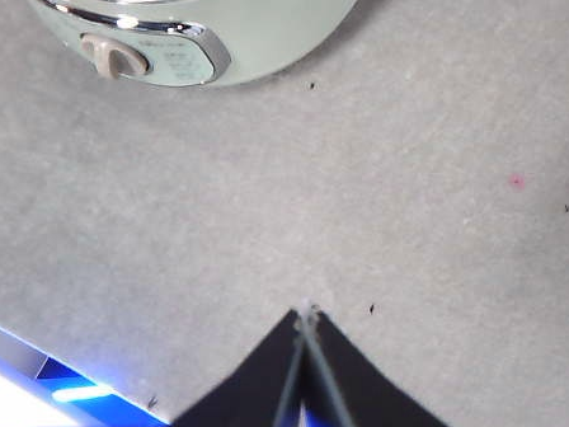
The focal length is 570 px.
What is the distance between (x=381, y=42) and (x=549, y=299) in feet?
0.698

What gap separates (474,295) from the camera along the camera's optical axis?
380mm

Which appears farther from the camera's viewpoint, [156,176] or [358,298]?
[156,176]

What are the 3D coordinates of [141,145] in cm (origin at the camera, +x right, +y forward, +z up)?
(-10.4, 42.4, 5.0)

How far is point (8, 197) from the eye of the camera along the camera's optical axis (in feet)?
1.415

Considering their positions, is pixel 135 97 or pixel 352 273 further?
pixel 135 97

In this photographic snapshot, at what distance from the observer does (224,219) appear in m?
0.409

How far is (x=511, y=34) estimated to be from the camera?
400mm

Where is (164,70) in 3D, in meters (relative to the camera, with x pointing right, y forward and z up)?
(-0.072, 0.350, 0.086)

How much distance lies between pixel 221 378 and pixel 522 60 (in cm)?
30.5

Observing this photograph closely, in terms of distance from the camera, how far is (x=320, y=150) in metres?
0.407

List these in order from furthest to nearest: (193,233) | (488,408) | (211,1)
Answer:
(193,233) > (488,408) > (211,1)

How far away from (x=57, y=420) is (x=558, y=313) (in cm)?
34.9

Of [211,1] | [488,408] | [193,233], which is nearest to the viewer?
[211,1]

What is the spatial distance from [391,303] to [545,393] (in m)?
0.113

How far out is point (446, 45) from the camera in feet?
1.329

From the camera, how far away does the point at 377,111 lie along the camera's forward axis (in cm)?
40.5

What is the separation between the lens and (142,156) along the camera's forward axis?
1.388 feet

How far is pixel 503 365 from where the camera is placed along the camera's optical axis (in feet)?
1.221

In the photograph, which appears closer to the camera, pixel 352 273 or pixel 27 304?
pixel 352 273

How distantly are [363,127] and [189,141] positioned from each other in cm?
12.7

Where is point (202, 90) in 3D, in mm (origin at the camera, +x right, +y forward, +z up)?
(-60, 425, 90)

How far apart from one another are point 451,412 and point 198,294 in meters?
0.188
